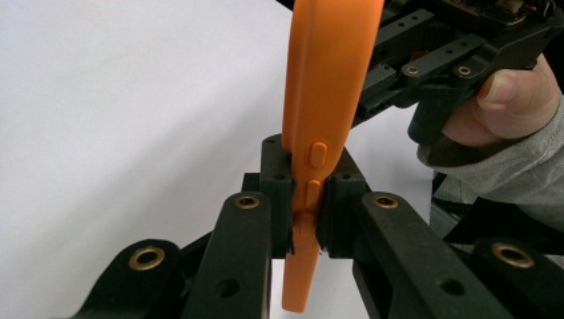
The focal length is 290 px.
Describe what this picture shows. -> A black gripper is holding a long orange object over a pale surface, while a hand at the right grips another black mechanical device.
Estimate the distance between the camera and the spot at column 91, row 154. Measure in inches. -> Close to 8.5 in.
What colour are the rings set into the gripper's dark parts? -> The rings are a brassy gold colour.
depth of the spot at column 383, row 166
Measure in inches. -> It's 13.4 in away.
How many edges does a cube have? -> 12 edges
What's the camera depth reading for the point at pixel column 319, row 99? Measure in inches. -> Close to 2.8 in.
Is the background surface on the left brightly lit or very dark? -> Fairly bright, with a soft shadow
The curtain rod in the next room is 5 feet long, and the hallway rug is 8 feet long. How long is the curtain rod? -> 5 feet
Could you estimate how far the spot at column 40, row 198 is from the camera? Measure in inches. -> Looks like 7.3 in.
